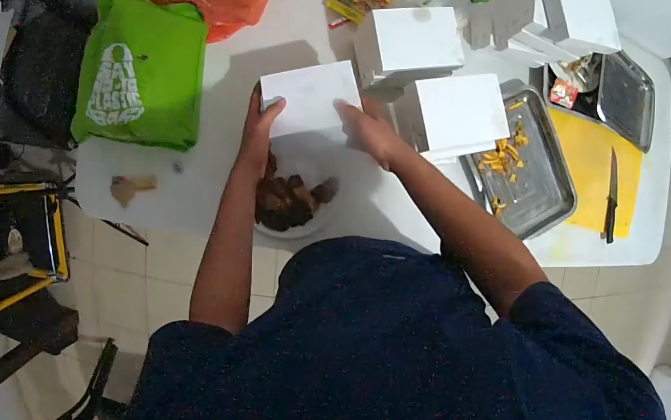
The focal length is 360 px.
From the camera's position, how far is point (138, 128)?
613mm

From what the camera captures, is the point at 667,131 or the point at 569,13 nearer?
the point at 569,13

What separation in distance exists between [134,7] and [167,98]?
0.673 feet

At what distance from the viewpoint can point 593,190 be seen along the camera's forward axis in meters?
0.819

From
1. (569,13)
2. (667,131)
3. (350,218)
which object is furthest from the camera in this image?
(667,131)

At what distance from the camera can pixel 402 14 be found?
581 millimetres

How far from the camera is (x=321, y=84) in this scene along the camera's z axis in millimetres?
576

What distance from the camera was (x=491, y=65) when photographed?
2.591ft

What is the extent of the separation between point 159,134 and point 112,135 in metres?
0.100

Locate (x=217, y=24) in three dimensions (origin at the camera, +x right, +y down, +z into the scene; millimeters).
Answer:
(-252, -376, 648)

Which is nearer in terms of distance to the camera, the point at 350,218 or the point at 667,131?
the point at 350,218

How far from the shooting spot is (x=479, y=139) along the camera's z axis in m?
0.575

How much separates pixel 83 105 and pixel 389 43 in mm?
604

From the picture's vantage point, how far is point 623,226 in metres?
0.844

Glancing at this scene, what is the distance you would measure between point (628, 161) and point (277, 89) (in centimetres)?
102.0

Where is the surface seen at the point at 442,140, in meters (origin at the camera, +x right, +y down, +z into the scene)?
(0.177, -0.113, 0.569)

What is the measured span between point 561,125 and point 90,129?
1.096 m

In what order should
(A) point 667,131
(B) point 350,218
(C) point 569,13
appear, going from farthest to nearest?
(A) point 667,131, (B) point 350,218, (C) point 569,13

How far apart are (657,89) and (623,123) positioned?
30.1cm

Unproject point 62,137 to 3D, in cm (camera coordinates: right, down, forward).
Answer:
(-88.3, -20.3, 89.6)

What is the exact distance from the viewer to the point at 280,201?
725 mm

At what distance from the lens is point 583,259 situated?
0.811 meters
